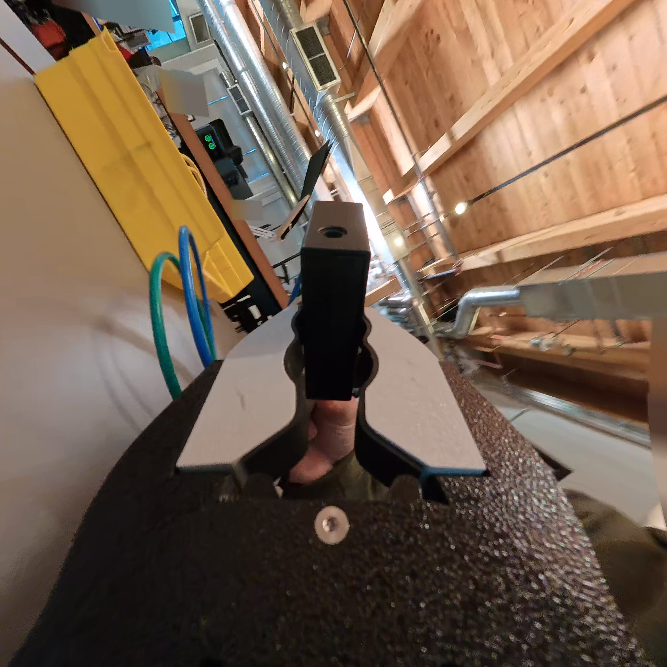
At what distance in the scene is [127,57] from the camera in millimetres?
2892

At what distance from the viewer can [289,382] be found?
0.084 m

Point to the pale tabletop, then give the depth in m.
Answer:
(54, 324), 0.149 m

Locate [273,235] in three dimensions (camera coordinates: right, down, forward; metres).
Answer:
(-0.273, -0.445, 1.265)

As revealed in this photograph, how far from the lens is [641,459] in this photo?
2.298 m

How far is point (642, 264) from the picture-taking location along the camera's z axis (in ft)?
5.339

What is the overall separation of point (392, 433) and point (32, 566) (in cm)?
11.9

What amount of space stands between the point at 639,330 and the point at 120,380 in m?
3.596

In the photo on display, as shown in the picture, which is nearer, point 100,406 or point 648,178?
point 100,406

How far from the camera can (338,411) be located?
8.13 inches

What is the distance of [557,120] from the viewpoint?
2190mm

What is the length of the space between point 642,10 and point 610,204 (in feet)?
3.568

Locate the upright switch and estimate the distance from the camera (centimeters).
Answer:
(334,310), 11.0 centimeters

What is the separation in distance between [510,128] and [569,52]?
659 mm

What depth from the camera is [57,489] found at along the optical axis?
0.105 m

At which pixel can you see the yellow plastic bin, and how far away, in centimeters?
[119,144], 32.7 centimeters

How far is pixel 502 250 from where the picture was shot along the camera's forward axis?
2810mm

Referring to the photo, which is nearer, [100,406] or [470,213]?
[100,406]

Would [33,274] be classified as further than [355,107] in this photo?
No

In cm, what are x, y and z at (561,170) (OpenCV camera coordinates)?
(190.3, -136.6, 233.8)
